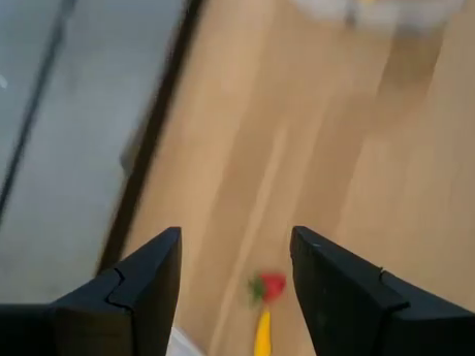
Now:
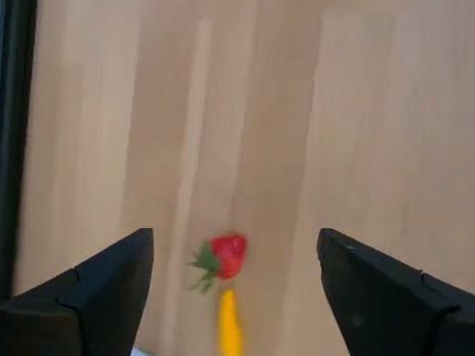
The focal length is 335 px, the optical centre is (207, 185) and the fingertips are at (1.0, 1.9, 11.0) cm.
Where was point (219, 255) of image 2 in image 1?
[266, 285]
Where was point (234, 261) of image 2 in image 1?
[276, 290]
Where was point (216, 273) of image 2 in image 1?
[261, 298]
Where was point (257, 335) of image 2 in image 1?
[282, 349]
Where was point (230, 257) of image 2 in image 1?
[273, 288]
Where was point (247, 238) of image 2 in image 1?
[287, 278]
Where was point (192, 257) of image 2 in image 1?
[247, 284]
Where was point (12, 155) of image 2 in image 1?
[134, 190]
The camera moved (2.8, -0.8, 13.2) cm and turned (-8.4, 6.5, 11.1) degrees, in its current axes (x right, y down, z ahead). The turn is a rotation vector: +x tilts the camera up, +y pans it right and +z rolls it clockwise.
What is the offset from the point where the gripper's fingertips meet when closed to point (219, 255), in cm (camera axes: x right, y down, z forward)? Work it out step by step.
Match in image 1: (266, 285)
Lens distortion: small
Corrected for the turn = (266, 285) rotated by (8.4, -6.5, -11.1) degrees = (239, 224)
Disparity in y = 224 - 255 = -31 px
Pixels from centre = 224 - 185 = 39 px
Depth = (focal length * move down - pixels from centre * move ahead) / disparity = (335 * (-0.8) - 39 * 13.2) / (-31) = (-268 - 514.8) / (-31) = -782.8 / (-31) = 25.3 cm
Right of the camera = (x - centre x) * depth / focal length = (219 - 207) * 25.3 / 335 = 0.9 cm
Down from the camera = (y - centre y) * depth / focal length = (255 - 185) * 25.3 / 335 = 5.3 cm
From the fingertips = (right, down, depth) - fingertips = (0.9, 5.3, 25.3) - (1.0, 1.9, 11.0) = (-0.1, 3.4, 14.3) cm
Between the fingers? no
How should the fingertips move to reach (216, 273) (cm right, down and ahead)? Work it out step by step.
Match in image 1: (261, 298)
Lens distortion: small
Corrected for the turn = (261, 298) rotated by (8.4, -6.5, -11.1) degrees = (237, 236)
Disparity in y = 236 - 273 = -37 px
Pixels from centre = 236 - 185 = 51 px
Depth = (focal length * move down - pixels from centre * move ahead) / disparity = (335 * (-0.8) - 51 * 13.2) / (-37) = (-268 - 673.2) / (-37) = -941.2 / (-37) = 25.4 cm
Right of the camera = (x - centre x) * depth / focal length = (216 - 207) * 25.4 / 335 = 0.7 cm
Down from the camera = (y - centre y) * depth / focal length = (273 - 185) * 25.4 / 335 = 6.7 cm
From the fingertips = (right, down, depth) - fingertips = (0.7, 6.7, 25.4) - (1.0, 1.9, 11.0) = (-0.3, 4.8, 14.4) cm
Between the fingers? no
